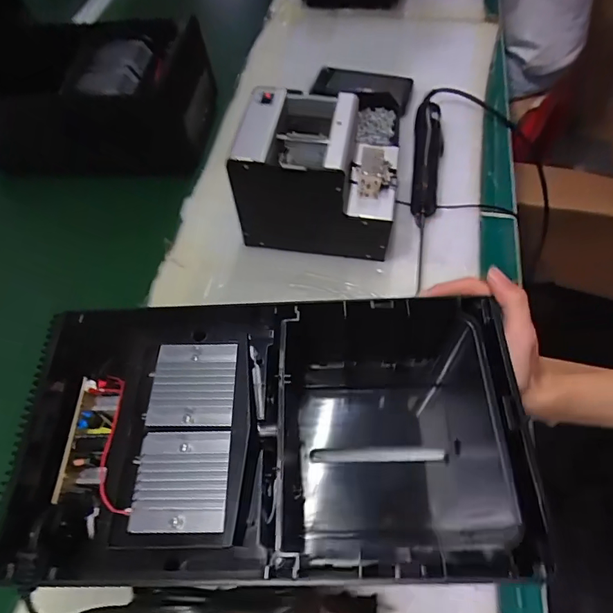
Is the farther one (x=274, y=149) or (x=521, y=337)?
(x=274, y=149)

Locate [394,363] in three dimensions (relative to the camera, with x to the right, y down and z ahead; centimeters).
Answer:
(8.9, 5.8, 44.3)

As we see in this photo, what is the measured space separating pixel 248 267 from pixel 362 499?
0.982ft

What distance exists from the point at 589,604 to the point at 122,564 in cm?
36.5

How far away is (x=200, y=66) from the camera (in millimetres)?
680

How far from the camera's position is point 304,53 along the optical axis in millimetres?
903

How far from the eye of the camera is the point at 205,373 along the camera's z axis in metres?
0.346

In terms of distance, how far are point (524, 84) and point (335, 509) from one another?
115.3 cm

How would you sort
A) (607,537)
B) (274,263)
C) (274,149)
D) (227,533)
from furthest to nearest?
(274,263) → (274,149) → (607,537) → (227,533)

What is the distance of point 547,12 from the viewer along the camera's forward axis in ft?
3.093

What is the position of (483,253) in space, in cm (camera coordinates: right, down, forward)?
(23.1, -6.9, 57.0)

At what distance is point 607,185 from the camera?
1.102 m

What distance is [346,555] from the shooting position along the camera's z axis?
1.199 feet

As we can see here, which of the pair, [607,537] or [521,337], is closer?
[521,337]

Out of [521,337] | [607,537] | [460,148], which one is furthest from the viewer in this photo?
[460,148]

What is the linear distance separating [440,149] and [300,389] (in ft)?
1.314

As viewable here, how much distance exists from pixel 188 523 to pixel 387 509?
17.5 centimetres

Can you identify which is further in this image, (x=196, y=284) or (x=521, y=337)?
(x=196, y=284)

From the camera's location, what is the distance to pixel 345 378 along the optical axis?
17.71 inches

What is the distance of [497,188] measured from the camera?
0.609m

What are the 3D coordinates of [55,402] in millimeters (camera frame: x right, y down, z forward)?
(-209, 79, 363)

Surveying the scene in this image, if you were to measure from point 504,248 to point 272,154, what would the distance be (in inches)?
12.55

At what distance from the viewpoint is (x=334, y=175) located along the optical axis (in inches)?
17.24
